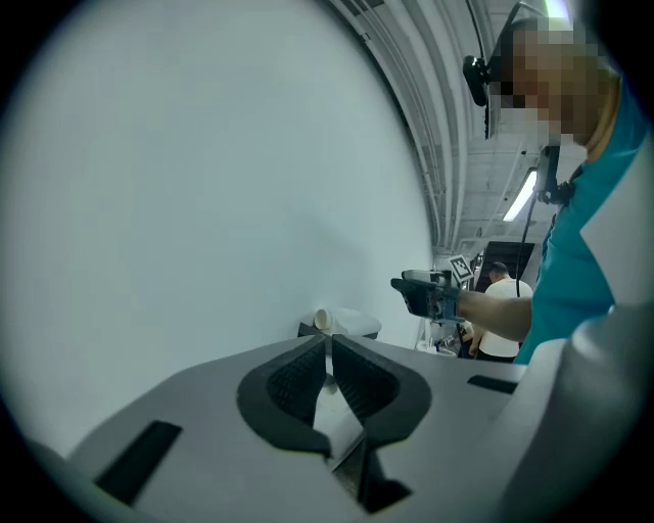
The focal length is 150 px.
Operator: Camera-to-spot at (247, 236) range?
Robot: Relative to the camera, the spot at (247, 236) sits at a depth of 19.4 cm.
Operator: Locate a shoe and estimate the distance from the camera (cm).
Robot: The camera can't see the shoe from here.
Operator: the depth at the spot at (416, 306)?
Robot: The spot at (416, 306) is at a depth of 34.0 cm.
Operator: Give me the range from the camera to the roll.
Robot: The roll appears at a camera distance of 24.5 cm.
